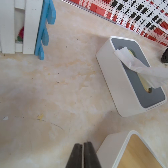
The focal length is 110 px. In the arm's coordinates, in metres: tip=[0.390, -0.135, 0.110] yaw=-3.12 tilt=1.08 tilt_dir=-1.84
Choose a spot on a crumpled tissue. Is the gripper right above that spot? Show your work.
Crumpled tissue: at (143, 69)
Spot straight below the gripper: (51, 153)
Error right in the image ≈ 0.145 m
Error up in the image ≈ 0.136 m
Image right, in the arm's axes = (cos(yaw), sin(yaw)) = (cos(-3.12), sin(-3.12)) = (-1.000, -0.022)
Image up, in the arm's axes = (-sin(yaw), cos(yaw)) = (0.022, -1.000)
Move = error right · image right + error up · image up = 0.145 · (-1.000, -0.022) + 0.136 · (0.022, -1.000) = (-0.142, -0.139) m
Goal = tip + move = (0.390, -0.135) + (-0.142, -0.139) = (0.248, -0.274) m
Length of the move = √((-0.142)² + (-0.139)²) = 0.199 m
Lined up (within 0.02 m)? 0.199 ≥ 0.02, so no
